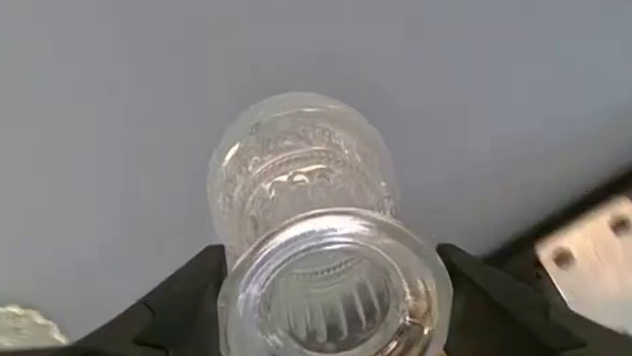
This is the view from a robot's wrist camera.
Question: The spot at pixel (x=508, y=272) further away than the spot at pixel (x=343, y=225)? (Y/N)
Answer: Y.

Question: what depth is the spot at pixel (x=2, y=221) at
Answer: 23.8 centimeters.

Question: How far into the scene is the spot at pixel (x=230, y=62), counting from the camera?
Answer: 21.9 centimeters.

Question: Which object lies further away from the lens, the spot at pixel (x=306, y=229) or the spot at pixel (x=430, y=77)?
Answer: The spot at pixel (x=430, y=77).

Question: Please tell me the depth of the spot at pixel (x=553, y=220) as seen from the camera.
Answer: 24.1 centimeters.

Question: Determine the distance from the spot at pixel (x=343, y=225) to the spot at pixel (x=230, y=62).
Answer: 15.2 centimeters.

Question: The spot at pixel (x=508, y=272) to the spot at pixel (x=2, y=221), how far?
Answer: 27.5 centimeters.

